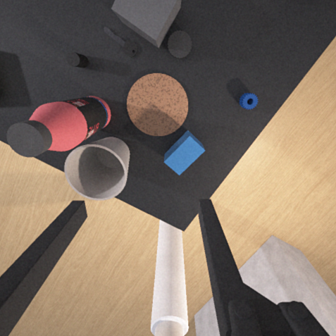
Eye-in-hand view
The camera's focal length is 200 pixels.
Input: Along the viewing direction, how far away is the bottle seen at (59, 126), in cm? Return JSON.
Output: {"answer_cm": 19.3}
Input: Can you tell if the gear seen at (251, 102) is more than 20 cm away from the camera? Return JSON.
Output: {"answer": true}
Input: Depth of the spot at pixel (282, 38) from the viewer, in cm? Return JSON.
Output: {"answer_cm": 27.3}
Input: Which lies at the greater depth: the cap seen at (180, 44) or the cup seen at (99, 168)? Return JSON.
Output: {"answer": "cup"}
